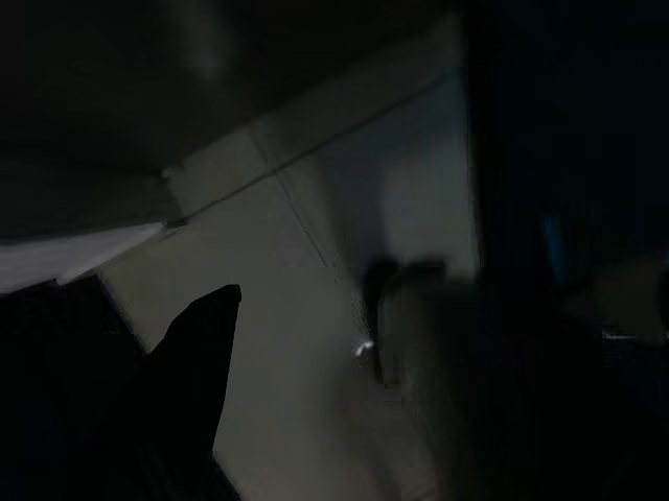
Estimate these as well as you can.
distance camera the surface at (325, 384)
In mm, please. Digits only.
669
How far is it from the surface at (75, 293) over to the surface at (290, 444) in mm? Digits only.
420
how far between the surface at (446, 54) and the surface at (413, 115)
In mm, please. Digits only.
101
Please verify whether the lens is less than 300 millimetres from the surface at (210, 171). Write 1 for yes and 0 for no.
0
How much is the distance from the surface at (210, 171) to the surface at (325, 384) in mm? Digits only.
371
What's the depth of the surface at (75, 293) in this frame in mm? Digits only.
675
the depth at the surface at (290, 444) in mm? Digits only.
686
